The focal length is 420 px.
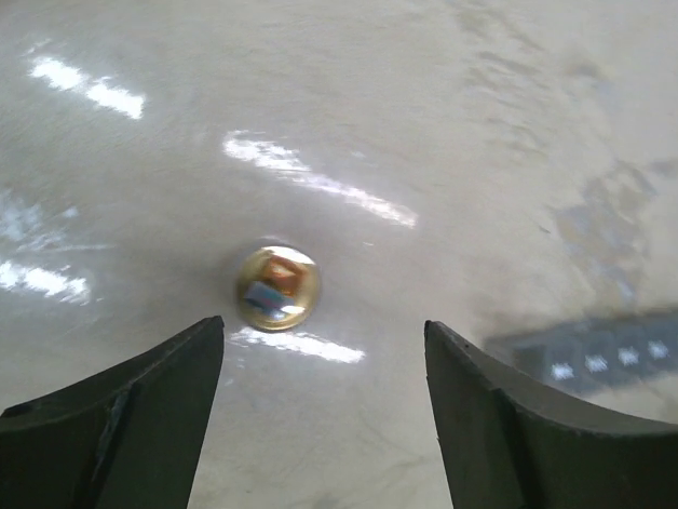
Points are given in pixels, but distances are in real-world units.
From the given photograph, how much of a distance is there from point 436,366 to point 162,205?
123mm

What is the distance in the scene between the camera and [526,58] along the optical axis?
222mm

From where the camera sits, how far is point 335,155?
0.19 metres

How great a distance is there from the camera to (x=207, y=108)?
17.1cm

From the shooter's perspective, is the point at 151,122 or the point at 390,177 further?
the point at 390,177

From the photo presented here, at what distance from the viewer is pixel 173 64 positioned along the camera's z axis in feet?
0.54

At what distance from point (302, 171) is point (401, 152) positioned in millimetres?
51

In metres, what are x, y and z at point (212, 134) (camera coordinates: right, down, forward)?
(-0.052, -0.049, 0.173)

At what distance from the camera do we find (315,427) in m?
0.21

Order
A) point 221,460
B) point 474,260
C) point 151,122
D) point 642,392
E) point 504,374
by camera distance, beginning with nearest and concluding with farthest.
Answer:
point 504,374
point 151,122
point 221,460
point 474,260
point 642,392

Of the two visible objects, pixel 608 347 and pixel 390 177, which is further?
pixel 608 347

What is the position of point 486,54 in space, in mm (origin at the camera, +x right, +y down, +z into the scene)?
(75, -102, 213)

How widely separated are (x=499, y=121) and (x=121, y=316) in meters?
0.20

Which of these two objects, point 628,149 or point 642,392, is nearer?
point 628,149

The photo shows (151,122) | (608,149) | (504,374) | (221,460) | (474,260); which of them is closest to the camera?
(504,374)

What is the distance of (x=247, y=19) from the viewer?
0.17 meters

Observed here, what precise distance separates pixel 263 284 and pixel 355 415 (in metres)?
0.09

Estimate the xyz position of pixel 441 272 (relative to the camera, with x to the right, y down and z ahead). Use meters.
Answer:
(0.055, 0.010, 0.224)

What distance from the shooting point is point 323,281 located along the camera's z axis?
0.20 m

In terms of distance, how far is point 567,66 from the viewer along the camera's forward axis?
233 millimetres

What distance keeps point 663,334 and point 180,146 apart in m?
0.31

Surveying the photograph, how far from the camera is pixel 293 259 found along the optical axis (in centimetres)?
17.9

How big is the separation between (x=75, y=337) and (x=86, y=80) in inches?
3.87
